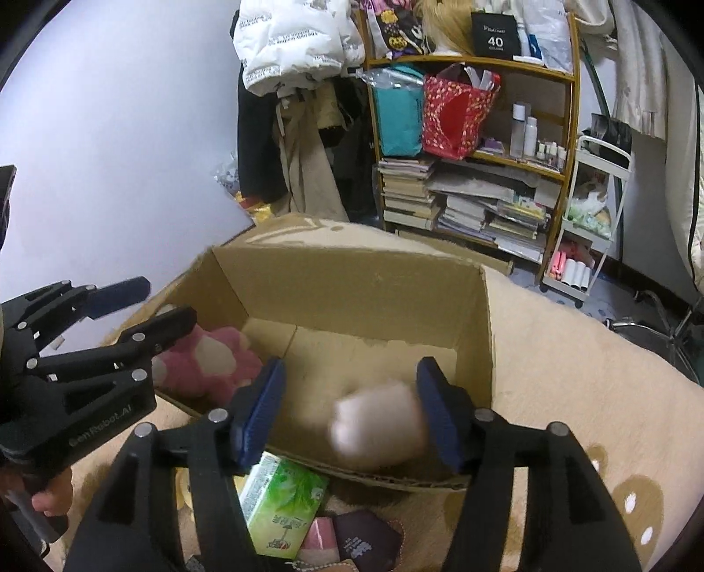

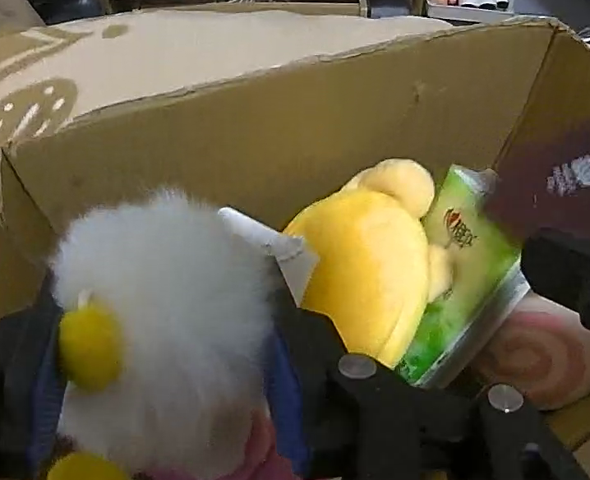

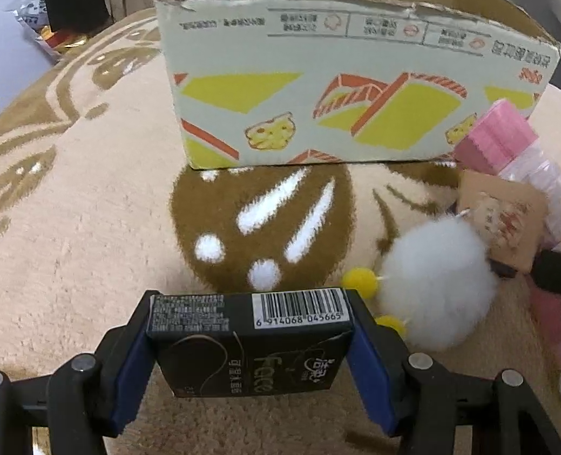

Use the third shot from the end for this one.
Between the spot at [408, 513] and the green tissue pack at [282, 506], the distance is 3.9 inches.
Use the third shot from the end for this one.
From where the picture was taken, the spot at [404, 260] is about 7.6 inches away.
